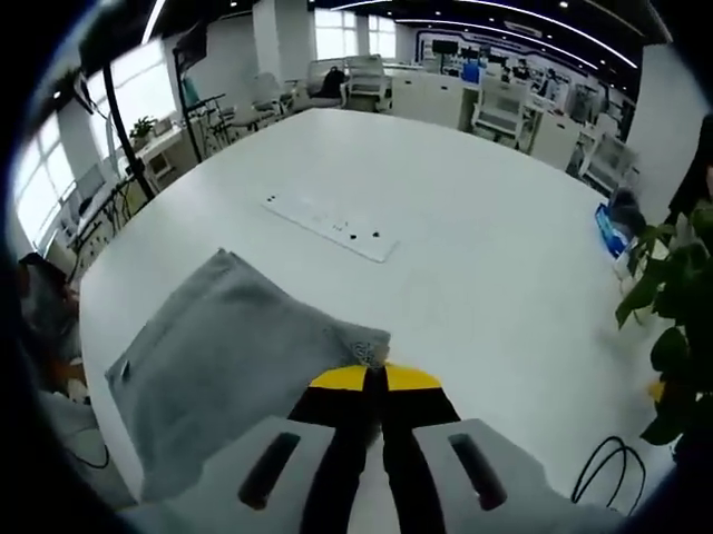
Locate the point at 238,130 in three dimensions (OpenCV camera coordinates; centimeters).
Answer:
(-180.7, -183.3, 256.9)

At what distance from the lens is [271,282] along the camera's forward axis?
29.5cm

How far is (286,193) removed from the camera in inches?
16.87

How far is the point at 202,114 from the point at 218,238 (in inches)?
88.79

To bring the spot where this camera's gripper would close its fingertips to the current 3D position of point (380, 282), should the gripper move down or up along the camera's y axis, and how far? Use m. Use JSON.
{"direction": "up", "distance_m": 0.030}

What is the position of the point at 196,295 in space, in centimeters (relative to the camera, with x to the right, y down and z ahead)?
(-25.5, 5.0, 28.1)

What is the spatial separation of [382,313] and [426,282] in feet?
0.23

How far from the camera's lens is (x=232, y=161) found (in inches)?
22.45

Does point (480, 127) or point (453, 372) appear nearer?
point (453, 372)

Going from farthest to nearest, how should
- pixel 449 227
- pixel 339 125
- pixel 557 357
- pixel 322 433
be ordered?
pixel 339 125
pixel 449 227
pixel 557 357
pixel 322 433

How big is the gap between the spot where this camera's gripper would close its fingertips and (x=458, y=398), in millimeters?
132

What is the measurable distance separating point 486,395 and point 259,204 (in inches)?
18.47

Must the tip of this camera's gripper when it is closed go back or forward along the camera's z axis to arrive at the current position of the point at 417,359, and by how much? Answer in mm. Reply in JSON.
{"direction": "forward", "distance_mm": 99}

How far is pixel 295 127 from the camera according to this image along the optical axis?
72.0 centimetres

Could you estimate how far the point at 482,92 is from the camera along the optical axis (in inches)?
63.66

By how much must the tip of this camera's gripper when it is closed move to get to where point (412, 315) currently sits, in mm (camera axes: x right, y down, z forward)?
(39, 5, 132)

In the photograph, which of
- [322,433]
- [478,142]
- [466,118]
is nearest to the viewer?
[322,433]

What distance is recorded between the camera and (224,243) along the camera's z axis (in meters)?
0.35

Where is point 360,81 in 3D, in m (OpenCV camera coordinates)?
(-0.090, -2.028, 2.096)

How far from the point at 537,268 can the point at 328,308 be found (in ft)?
1.01

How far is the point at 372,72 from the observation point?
199.5cm

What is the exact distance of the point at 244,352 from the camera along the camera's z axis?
23.1cm

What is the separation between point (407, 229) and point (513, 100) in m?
2.23

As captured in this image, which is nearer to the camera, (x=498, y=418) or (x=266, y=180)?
(x=498, y=418)

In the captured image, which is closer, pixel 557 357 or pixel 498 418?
pixel 498 418

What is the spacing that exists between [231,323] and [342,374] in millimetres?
221

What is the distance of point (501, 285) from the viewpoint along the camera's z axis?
0.28 meters
